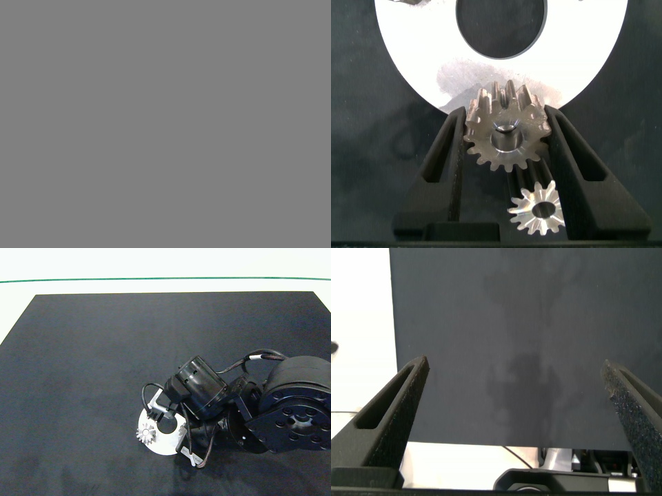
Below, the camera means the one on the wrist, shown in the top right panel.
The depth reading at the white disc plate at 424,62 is 13 cm.
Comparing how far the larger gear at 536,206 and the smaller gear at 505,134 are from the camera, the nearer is the smaller gear.
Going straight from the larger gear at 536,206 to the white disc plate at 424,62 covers 12 cm.
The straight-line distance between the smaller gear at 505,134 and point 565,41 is 6 cm.
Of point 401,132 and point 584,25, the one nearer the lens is point 584,25.
